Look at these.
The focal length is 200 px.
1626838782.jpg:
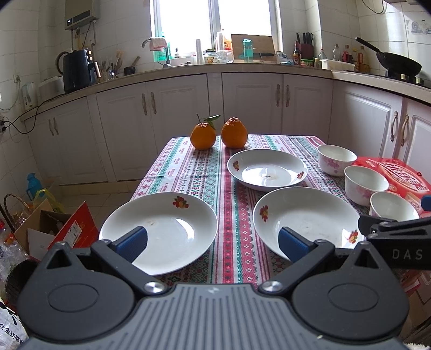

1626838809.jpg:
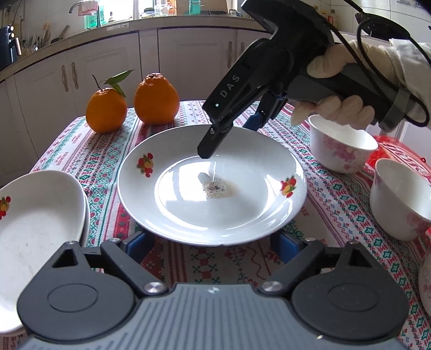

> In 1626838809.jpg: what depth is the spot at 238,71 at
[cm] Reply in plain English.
I'd estimate 13.8 cm.
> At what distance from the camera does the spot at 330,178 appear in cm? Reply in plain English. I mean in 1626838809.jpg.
Depth: 22.7 cm.
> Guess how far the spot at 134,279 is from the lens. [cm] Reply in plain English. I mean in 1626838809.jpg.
6.3 cm.
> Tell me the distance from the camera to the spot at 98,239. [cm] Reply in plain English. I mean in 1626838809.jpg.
The camera is 15.2 cm from the spot at 98,239.
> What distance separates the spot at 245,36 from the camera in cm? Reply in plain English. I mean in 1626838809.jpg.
It's 79.5 cm away.
